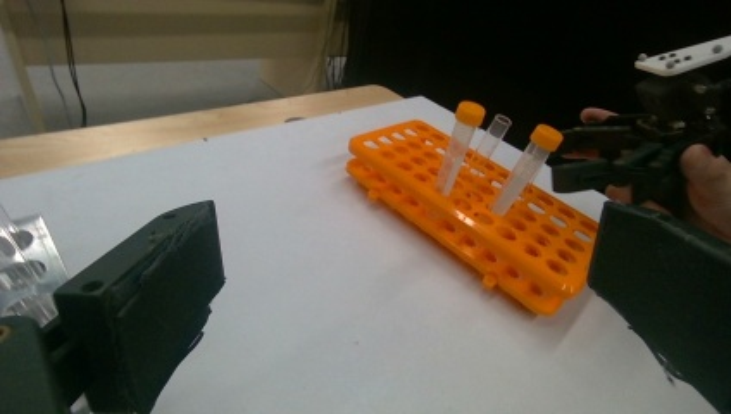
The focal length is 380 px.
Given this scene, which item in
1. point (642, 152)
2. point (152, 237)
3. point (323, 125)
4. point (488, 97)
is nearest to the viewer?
point (152, 237)

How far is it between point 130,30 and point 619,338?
161.5 cm

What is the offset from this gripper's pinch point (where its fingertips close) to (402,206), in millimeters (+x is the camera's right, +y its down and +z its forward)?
(26, -3, 246)

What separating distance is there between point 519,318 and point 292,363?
0.609 ft

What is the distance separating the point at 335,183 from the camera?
0.40 meters

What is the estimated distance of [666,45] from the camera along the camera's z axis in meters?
0.85

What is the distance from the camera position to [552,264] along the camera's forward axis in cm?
29.4

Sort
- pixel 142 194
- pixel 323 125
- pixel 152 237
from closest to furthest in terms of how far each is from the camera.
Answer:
pixel 152 237, pixel 142 194, pixel 323 125

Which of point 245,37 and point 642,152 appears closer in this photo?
point 642,152

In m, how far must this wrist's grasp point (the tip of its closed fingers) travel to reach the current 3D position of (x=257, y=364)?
0.17

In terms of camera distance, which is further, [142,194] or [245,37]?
[245,37]

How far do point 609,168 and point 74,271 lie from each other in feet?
1.28

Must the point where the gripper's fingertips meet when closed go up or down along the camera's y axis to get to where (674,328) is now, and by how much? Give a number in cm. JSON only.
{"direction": "down", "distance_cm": 2.1}

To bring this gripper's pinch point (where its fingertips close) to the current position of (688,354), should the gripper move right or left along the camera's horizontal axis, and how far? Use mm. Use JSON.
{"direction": "right", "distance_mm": 50}

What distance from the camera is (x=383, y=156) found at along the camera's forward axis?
1.228 feet

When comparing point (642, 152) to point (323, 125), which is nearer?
point (642, 152)

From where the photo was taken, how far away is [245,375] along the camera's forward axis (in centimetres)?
22.2

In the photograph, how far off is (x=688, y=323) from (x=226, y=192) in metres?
0.34

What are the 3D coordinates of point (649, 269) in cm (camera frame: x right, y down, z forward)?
(5.8, 1.3, 7.6)

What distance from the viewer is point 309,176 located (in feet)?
1.31

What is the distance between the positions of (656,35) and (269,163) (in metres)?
0.97

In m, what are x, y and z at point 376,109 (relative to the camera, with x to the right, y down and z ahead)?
(0.018, -0.150, 0.576)

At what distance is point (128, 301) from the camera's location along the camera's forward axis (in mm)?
60

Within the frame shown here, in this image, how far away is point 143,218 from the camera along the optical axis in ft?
0.99

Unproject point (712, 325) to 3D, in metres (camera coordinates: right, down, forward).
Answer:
(0.061, 0.021, 0.065)

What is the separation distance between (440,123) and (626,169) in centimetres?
33.0

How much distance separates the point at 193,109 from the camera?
1.84m
